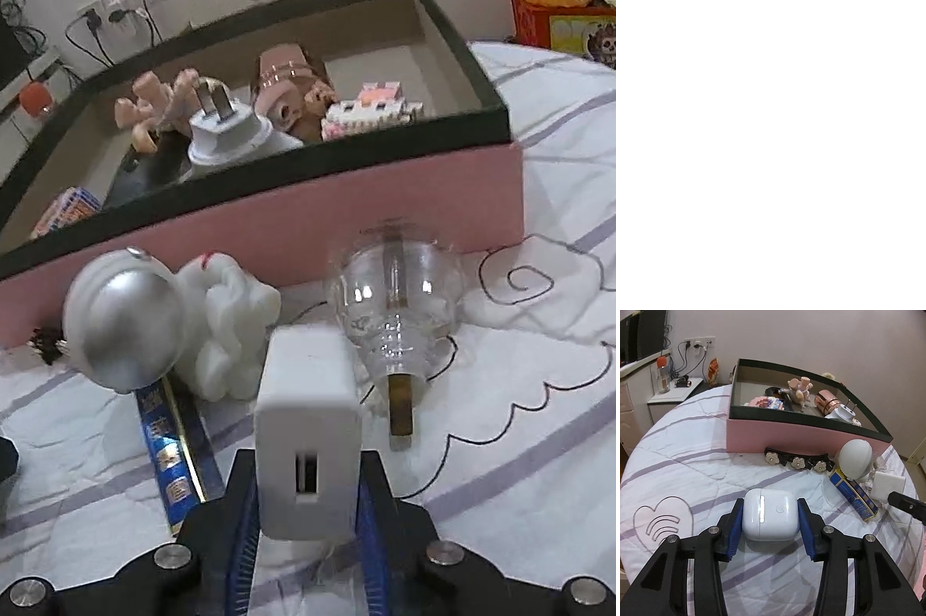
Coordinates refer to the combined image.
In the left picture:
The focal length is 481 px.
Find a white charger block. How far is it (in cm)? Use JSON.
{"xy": [310, 428], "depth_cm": 10.6}
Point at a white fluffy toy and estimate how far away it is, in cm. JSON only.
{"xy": [228, 311], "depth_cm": 14.9}
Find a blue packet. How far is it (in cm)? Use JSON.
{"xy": [170, 444], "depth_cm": 15.1}
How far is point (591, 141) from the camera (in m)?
0.184
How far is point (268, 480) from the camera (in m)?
0.110
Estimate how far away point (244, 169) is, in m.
0.153
